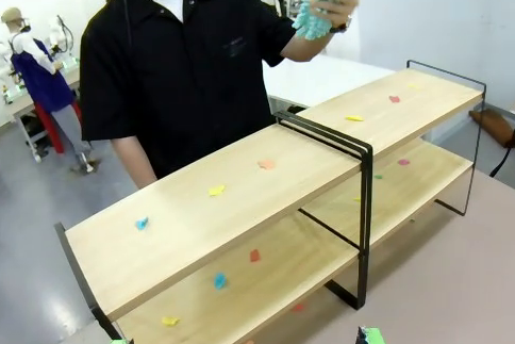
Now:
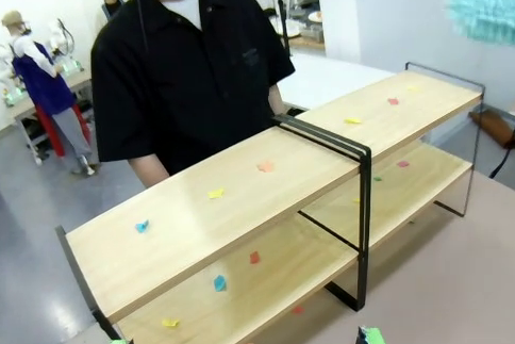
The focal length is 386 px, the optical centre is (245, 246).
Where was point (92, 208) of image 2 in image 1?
[91, 205]
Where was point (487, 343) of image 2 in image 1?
[488, 342]
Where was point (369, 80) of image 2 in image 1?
[370, 78]
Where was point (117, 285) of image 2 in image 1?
[117, 283]
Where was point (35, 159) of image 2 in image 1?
[34, 156]
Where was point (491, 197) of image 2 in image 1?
[491, 196]
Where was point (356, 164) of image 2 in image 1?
[358, 162]
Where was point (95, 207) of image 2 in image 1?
[94, 204]
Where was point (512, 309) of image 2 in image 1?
[512, 308]
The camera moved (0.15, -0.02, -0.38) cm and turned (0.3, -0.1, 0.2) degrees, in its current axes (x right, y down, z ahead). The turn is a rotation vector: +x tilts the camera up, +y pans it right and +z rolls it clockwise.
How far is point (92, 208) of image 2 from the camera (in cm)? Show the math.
Match in image 1: (91, 205)
Lens distortion: too large to triangulate
Depth by eye ~ 268.5 cm
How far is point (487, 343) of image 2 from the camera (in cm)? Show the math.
Match in image 1: (488, 342)
Lens distortion: too large to triangulate
Depth by eye ~ 62.6 cm
